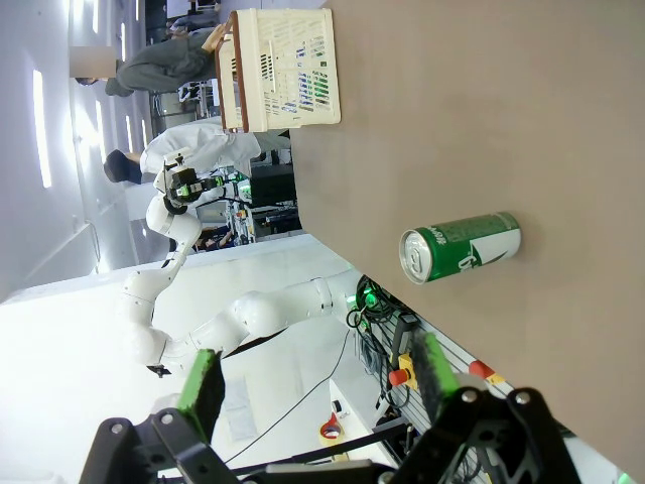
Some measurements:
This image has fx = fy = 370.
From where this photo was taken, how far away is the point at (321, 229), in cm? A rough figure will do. Roughly 98 cm.
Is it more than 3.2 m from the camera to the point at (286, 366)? no
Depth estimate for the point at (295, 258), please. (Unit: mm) Around 2103 mm.
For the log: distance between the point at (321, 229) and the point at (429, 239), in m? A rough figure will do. Roughly 0.67 m.
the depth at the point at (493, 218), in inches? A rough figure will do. Approximately 14 in.
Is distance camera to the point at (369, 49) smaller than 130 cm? yes
